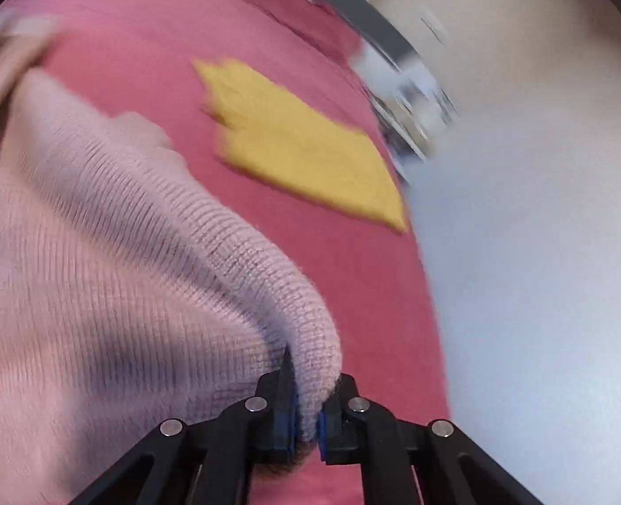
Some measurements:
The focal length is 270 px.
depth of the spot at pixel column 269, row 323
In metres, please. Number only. 0.100
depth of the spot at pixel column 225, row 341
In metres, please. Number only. 0.095
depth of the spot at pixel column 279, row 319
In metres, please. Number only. 0.097
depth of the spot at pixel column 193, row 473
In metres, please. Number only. 0.048
